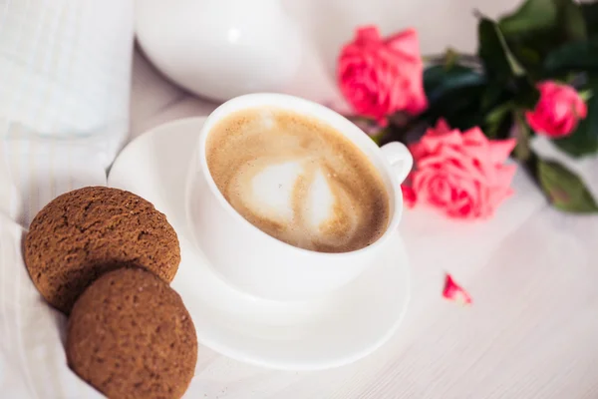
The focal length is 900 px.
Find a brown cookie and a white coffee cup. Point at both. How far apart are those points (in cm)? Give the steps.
Brown cookie: at (96, 242), depth ≈ 35.4 cm
White coffee cup: at (265, 250), depth ≈ 37.9 cm
Offset in the image plane ≈ 6.6 cm
Depth offset = 37.9 - 35.4 = 2.5 cm
Straight-line distance = √(offset in the image plane² + depth offset²) = √(6.6² + 2.5²) = 7.1 cm
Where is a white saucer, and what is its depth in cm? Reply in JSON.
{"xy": [251, 315], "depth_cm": 40.4}
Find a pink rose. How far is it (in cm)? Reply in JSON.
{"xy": [461, 172], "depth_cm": 48.8}
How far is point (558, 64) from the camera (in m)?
0.541
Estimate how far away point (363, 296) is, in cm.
42.6
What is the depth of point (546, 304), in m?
0.494
